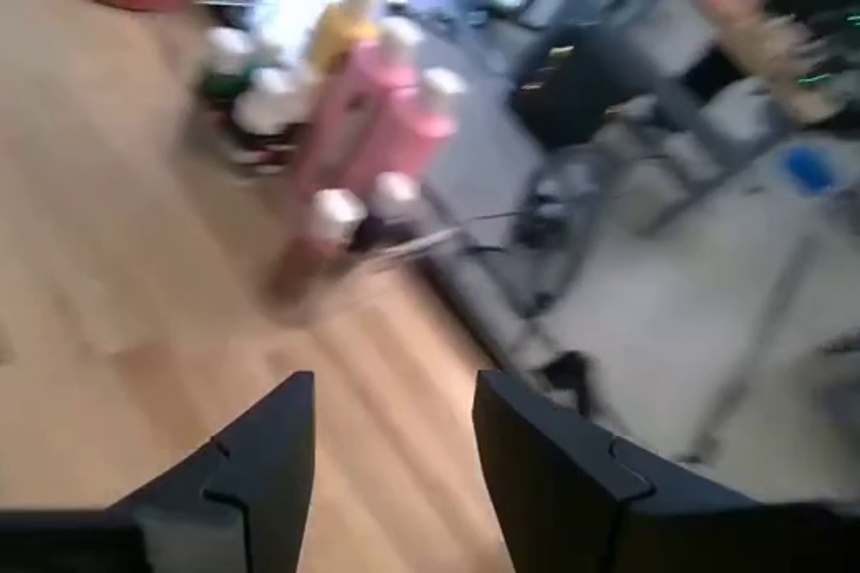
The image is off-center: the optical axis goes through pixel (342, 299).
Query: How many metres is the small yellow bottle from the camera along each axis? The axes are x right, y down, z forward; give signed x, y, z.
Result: (-0.004, -0.201, 0.395)
